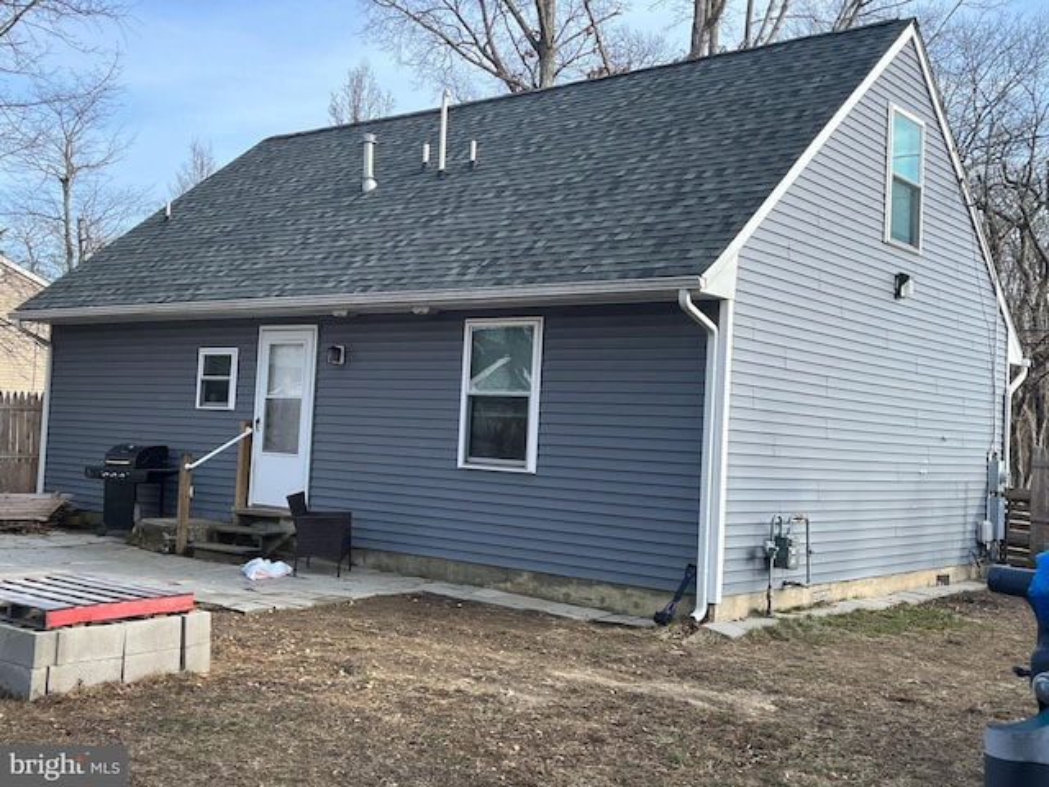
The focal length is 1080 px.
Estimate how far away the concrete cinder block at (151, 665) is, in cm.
567.8
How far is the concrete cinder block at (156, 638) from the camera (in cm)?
568.8
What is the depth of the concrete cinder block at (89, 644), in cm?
541.0
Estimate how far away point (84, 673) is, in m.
5.379
